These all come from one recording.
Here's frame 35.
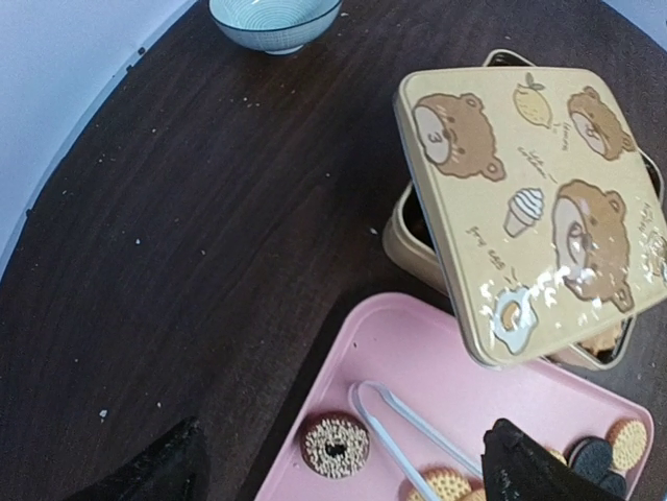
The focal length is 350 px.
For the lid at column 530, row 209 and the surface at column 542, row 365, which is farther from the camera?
the surface at column 542, row 365
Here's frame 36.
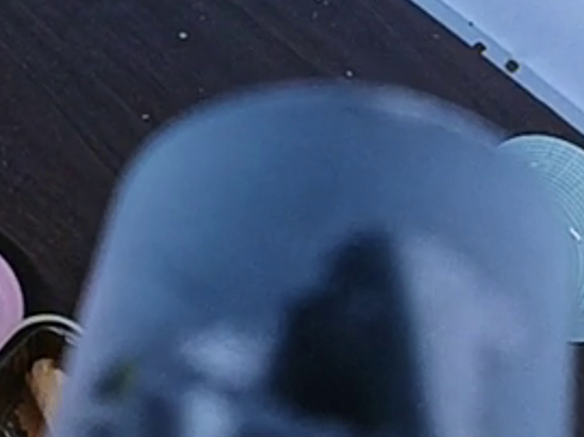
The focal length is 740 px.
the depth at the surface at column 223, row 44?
401 millimeters
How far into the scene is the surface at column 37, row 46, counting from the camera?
365 millimeters
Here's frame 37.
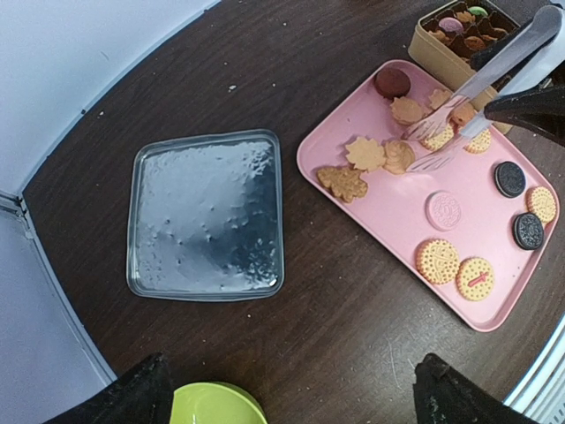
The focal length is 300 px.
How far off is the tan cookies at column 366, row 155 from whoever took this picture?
311 millimeters
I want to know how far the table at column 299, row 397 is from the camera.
276 millimeters
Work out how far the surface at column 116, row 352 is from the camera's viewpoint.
299 millimeters
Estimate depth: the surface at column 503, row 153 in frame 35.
187 millimeters
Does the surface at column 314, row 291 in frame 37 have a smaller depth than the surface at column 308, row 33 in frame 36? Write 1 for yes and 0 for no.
1
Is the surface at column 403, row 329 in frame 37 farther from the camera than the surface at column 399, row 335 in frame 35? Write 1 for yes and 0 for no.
1
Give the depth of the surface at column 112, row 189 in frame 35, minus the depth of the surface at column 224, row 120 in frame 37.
-103 millimeters
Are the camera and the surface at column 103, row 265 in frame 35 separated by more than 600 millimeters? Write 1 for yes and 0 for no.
0
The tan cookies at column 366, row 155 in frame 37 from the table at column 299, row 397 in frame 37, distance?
271 millimeters
